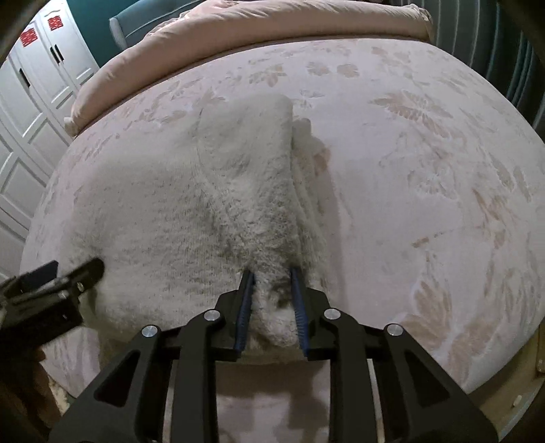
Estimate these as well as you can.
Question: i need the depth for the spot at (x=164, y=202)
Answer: 13.6 centimetres

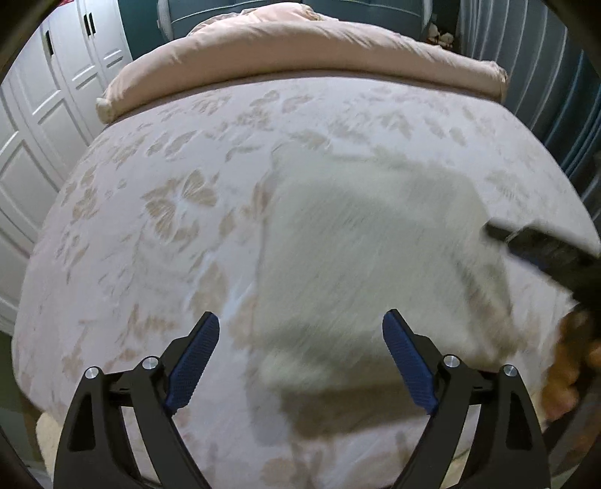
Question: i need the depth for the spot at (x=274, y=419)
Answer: 17.0 centimetres

